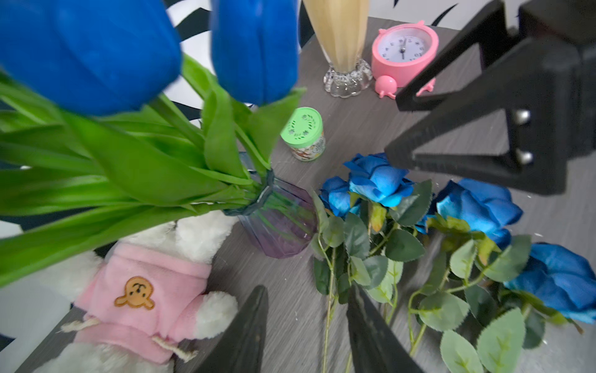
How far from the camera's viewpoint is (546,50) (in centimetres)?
7.8

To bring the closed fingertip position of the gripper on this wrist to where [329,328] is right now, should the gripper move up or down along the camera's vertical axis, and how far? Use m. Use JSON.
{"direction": "down", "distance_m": 0.114}

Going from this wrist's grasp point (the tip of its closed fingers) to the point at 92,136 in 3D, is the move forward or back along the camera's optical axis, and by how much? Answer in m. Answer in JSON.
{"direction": "back", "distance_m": 0.041}

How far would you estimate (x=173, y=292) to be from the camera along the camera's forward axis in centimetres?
24.7

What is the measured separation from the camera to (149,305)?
23.7 cm

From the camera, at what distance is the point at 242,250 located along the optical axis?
0.317 meters

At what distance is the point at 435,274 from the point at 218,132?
0.756 feet

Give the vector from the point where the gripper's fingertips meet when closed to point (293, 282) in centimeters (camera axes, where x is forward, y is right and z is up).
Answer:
(18.2, -1.4, -7.8)

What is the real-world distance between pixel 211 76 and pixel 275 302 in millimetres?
270

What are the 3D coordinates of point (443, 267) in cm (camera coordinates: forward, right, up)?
(20.4, 13.6, -8.0)

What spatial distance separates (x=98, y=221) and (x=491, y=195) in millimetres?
283

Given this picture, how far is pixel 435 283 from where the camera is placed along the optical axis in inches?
7.91

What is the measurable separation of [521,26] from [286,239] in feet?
0.759

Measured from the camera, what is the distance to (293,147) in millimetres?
319

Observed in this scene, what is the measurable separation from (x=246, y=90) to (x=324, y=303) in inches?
10.10

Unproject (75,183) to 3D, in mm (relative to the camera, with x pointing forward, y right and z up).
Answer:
(87, -96, -2)

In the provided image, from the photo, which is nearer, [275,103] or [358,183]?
[275,103]

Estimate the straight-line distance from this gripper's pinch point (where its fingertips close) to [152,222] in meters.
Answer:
0.089

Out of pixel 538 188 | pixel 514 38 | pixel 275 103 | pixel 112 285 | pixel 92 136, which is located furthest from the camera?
pixel 112 285

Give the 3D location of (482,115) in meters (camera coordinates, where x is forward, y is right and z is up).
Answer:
(0.095, 0.082, 0.027)

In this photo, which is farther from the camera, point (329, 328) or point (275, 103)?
point (329, 328)

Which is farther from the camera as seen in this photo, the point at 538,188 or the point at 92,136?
the point at 538,188

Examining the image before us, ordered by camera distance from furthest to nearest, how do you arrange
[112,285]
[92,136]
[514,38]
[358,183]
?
[112,285], [358,183], [514,38], [92,136]

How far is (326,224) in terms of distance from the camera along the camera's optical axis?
25.2 cm

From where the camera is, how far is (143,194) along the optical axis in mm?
82

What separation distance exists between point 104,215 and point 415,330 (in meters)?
0.284

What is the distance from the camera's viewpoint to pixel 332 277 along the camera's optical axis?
0.254 metres
